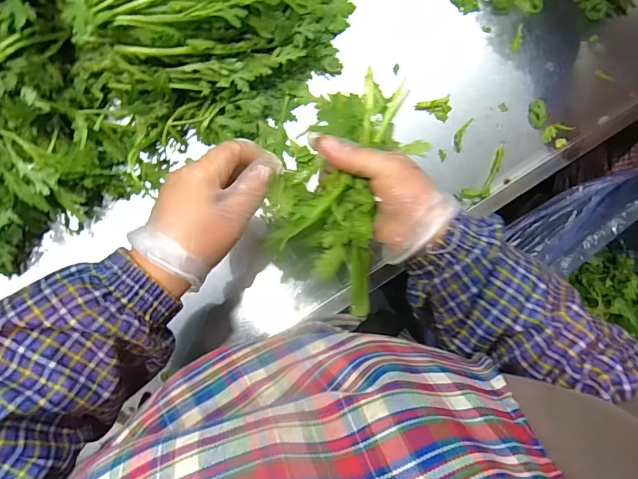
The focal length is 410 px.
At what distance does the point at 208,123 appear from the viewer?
0.437 meters

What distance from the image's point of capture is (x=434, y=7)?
0.491m

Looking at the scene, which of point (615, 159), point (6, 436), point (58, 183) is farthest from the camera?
point (615, 159)

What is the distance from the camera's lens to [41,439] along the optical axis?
249 millimetres

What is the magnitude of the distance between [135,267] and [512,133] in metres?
0.440

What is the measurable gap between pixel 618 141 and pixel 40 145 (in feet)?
2.394

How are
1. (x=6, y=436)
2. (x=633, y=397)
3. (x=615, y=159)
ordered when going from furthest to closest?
(x=615, y=159)
(x=633, y=397)
(x=6, y=436)

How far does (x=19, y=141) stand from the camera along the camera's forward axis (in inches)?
15.62

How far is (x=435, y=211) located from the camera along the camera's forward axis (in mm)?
300

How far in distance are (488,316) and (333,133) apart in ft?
0.596

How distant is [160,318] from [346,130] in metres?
0.193

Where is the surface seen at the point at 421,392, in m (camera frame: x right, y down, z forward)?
(0.048, 0.071, 0.188)

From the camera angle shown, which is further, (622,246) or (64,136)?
(622,246)

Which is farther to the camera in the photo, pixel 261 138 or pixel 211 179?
pixel 261 138

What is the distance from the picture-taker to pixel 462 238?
298 mm

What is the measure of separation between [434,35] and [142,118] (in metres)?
0.349

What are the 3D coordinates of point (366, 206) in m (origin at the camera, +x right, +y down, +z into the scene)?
(0.038, -0.026, 0.320)

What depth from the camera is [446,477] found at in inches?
5.93

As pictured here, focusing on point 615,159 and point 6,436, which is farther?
point 615,159

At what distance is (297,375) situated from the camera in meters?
0.236

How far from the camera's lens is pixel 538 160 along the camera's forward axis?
482 mm

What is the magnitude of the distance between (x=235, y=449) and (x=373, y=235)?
199 mm

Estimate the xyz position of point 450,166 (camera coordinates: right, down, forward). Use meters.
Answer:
(0.158, -0.087, 0.480)
